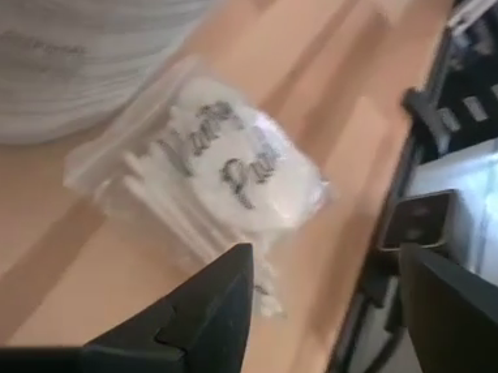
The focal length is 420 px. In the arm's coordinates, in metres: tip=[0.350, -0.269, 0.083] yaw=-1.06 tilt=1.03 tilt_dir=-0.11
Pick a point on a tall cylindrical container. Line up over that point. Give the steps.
Tall cylindrical container: at (26, 35)
Going straight down, the gripper lands at: (167, 303)
Error right in the picture ≈ -0.076 m
Error up in the picture ≈ 0.047 m
Picture right, in the arm's axes = (cos(yaw), sin(yaw)) = (cos(-1.06), sin(-1.06)) = (0.489, -0.872)
Picture up, in the arm's axes = (-sin(yaw), cos(yaw)) = (0.872, 0.489)
Move = error right × picture right + error up × picture up = -0.076 × (0.489, -0.872) + 0.047 × (0.872, 0.489) = (0.004, 0.089) m
New position = tip + move = (0.350, -0.269) + (0.004, 0.089) = (0.354, -0.180) m
Length of the move = √(0.004² + 0.089²) = 0.089 m
Lined up before the move (within 0.02 m)? 0.089 ≥ 0.02, so no
